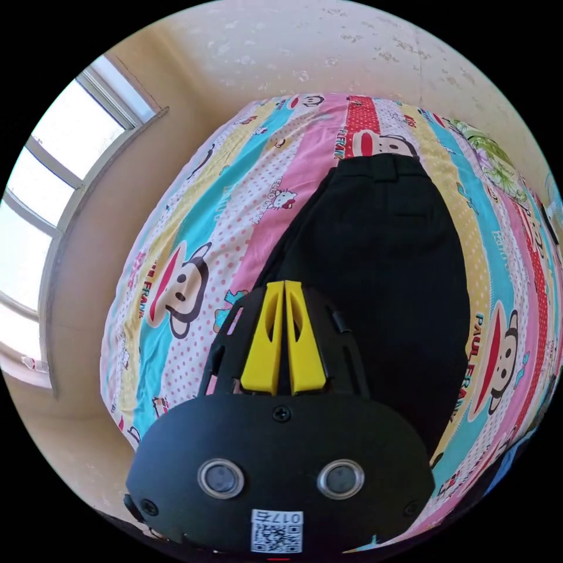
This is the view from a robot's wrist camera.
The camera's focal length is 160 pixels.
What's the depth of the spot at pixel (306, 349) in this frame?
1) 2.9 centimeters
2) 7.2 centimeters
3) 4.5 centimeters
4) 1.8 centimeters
2
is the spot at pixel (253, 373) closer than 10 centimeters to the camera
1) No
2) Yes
2
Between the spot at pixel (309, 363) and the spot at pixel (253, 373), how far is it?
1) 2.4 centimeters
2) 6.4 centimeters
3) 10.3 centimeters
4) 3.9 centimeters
1
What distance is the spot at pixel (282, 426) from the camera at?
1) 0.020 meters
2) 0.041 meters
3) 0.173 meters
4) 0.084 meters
2
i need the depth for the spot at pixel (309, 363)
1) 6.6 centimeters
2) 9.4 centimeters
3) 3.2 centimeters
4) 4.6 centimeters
1
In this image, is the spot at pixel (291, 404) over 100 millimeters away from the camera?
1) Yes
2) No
2
